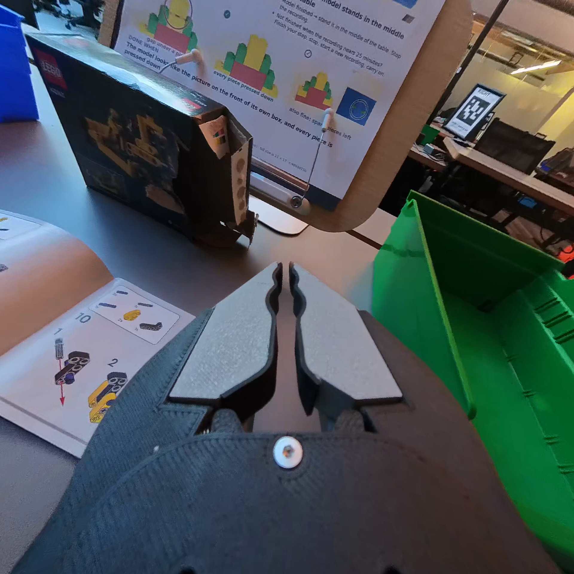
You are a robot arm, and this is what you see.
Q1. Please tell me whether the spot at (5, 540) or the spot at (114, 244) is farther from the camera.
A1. The spot at (114, 244)

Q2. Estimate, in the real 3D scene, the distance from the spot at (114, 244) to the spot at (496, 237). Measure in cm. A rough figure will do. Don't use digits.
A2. Forty-three centimetres

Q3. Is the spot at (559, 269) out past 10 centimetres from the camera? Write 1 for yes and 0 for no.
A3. 1

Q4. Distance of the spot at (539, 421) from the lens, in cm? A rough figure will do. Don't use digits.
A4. Twenty-four centimetres

